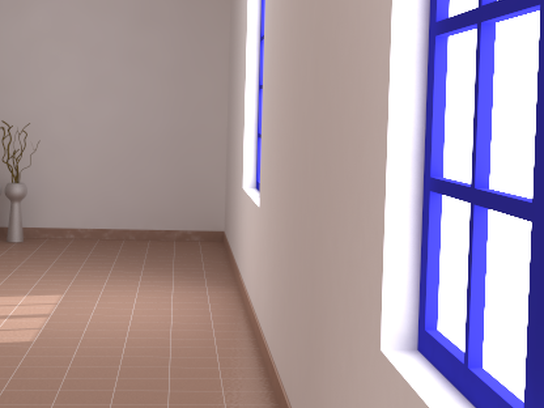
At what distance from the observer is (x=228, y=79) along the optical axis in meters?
11.2

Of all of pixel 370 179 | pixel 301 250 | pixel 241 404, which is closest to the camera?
pixel 370 179

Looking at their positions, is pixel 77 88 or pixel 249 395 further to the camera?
pixel 77 88

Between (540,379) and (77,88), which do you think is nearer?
(540,379)

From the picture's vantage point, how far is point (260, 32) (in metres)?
8.16

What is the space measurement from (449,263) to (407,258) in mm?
97

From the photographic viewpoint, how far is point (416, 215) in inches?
102

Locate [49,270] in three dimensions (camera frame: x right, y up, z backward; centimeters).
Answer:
(-170, -50, -895)

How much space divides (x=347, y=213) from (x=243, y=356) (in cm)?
290

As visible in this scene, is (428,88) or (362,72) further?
(362,72)

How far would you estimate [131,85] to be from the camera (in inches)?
438

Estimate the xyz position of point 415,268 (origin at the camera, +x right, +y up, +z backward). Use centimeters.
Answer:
(32, -14, -259)

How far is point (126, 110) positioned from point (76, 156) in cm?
64

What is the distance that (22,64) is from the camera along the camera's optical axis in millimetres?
11013

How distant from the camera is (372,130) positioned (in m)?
2.77

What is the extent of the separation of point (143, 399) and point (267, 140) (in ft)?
5.46

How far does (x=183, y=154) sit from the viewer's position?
11.2 m

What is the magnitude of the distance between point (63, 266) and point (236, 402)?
447cm

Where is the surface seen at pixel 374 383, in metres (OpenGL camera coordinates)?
(0.24, -0.41, -2.66)

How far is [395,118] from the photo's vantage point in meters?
2.56

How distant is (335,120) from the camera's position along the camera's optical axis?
343cm

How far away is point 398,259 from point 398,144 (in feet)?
0.84

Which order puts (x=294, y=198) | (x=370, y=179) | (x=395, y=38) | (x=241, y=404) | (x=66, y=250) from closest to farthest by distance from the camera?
1. (x=395, y=38)
2. (x=370, y=179)
3. (x=294, y=198)
4. (x=241, y=404)
5. (x=66, y=250)
